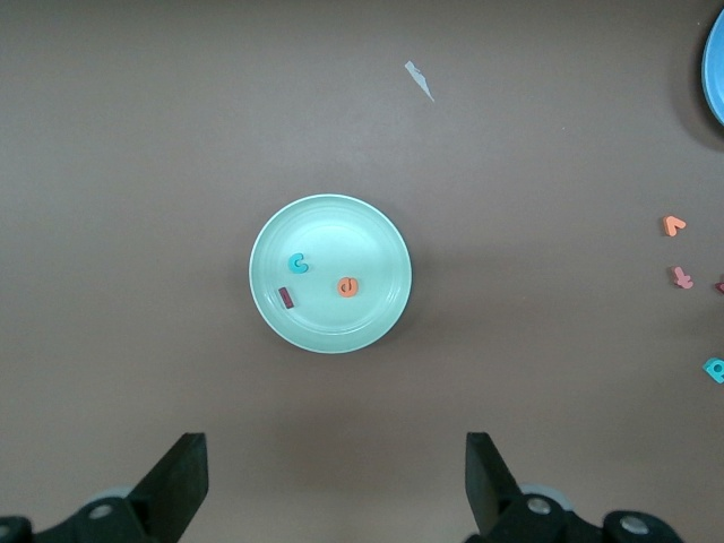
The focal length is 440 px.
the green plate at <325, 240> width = 198 mm.
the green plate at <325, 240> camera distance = 545 mm.
